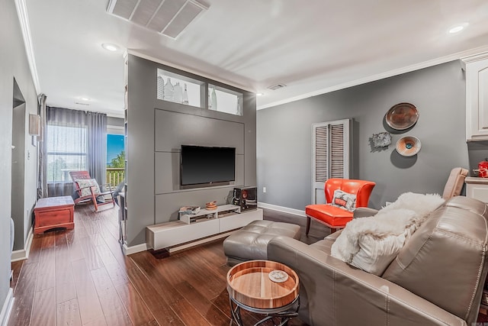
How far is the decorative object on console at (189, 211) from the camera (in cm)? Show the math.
Edges: (178, 210), (200, 210)
Real span: about 31.0 cm
Apparent span = 200 - 178 = 22 px
Focal length: about 210 px
Distance = focal length * real span / apparent span = 210 * 31.0 / 22 = 295.9 cm
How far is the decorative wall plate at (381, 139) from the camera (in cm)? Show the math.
Edges: (371, 139), (391, 139)
Real span: about 33.1 cm
Apparent span = 391 - 371 = 20 px
Distance = focal length * real span / apparent span = 210 * 33.1 / 20 = 347.6 cm
